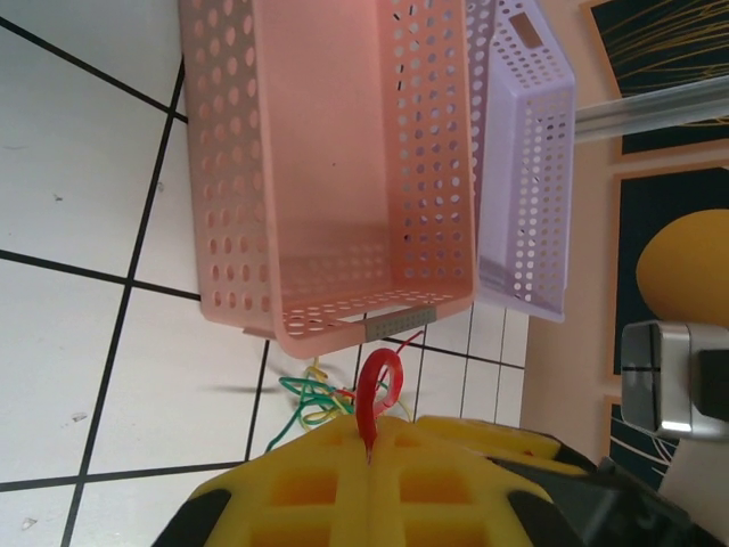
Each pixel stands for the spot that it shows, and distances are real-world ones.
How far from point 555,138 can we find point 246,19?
0.511 m

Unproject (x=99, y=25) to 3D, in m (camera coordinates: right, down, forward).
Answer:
(-0.134, -0.128, 0.228)

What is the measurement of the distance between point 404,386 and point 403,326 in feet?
0.542

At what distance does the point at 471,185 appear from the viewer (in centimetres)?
36.2

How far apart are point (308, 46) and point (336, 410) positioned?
0.911 feet

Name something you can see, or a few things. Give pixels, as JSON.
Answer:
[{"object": "red cable", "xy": [379, 385]}]

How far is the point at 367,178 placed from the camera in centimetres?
38.7

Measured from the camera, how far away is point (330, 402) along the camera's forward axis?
0.346 meters

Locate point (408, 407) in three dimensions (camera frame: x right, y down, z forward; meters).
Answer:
(0.045, 0.128, 0.440)

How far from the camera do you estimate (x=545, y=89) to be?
24.34 inches

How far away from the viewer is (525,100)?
638 mm

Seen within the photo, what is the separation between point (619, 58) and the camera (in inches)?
24.56

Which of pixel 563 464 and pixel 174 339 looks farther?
pixel 174 339

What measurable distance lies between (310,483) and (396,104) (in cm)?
37.4

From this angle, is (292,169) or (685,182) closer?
(292,169)

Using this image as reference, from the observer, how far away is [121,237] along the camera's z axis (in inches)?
9.29

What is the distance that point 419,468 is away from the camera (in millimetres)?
72
